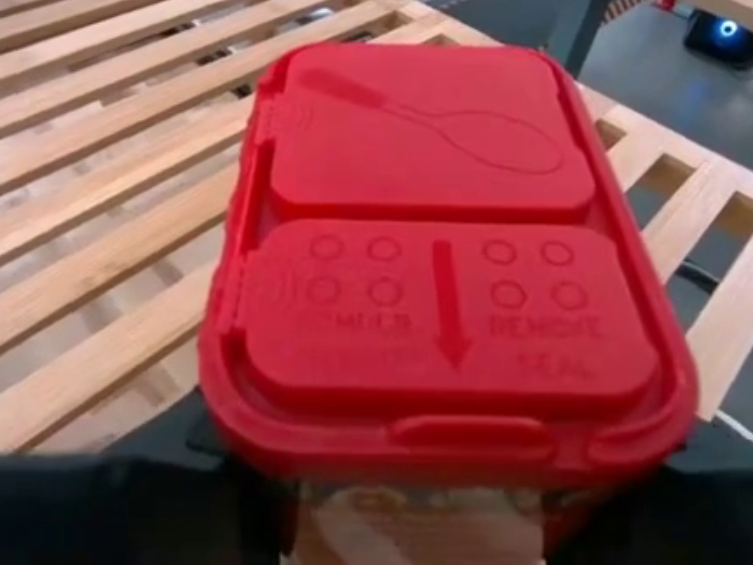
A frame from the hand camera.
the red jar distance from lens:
57 millimetres
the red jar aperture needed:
49 millimetres
